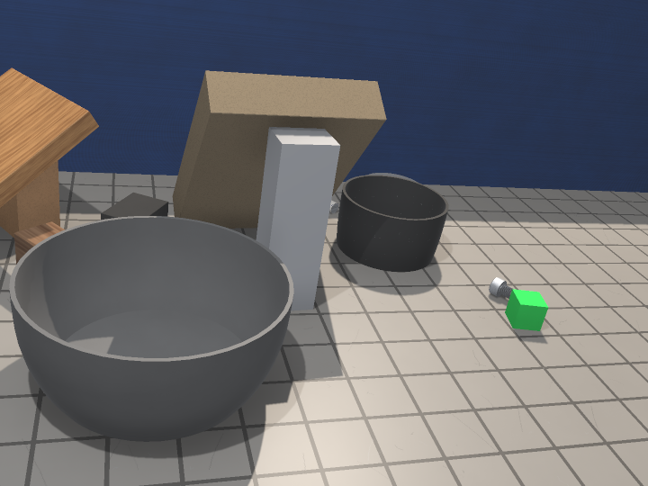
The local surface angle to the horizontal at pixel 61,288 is 77°.
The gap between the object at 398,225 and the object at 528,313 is 100 mm.
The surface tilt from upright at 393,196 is 2°.
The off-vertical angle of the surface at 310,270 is 0°.
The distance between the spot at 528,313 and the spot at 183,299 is 324 mm.
